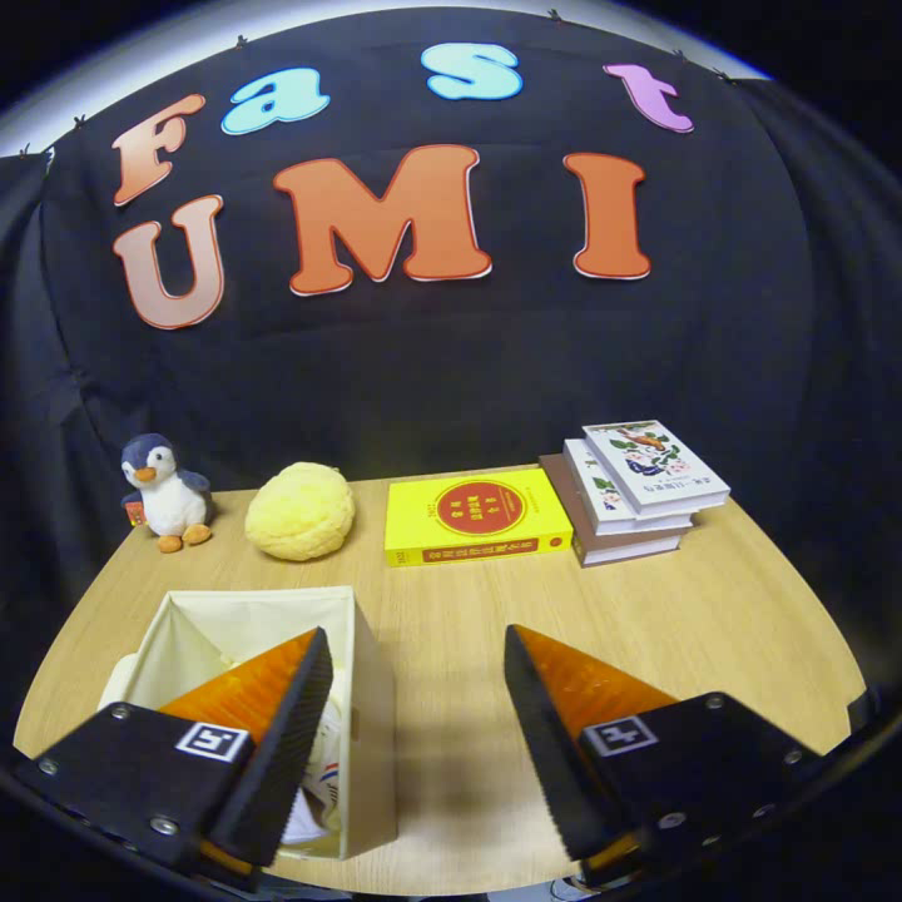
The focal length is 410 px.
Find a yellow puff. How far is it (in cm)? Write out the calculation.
Pixel: (301, 510)
Opposite edges: (251, 500), (354, 525)
Size in the image = √((354 − 251)² + (525 − 500)²) = 106 px
True size ≈ 15.2 cm
Distance = focal length × true size ÷ size in the image = 410 × 15.2 ÷ 106 = 58.8 cm
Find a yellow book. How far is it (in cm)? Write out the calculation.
Pixel: (476, 515)
Opposite edges: (386, 525), (563, 507)
Size in the image = √((563 − 386)² + (525 − 507)²) = 178 px
True size ≈ 25.4 cm
Distance = focal length × true size ÷ size in the image = 410 × 25.4 ÷ 178 = 58.5 cm
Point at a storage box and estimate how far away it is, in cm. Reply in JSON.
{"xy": [251, 627], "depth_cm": 33.4}
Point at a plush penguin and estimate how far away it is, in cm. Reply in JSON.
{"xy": [167, 491], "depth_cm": 60.0}
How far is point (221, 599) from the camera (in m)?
0.317
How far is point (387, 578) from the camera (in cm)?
53.2
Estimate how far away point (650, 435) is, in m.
0.605
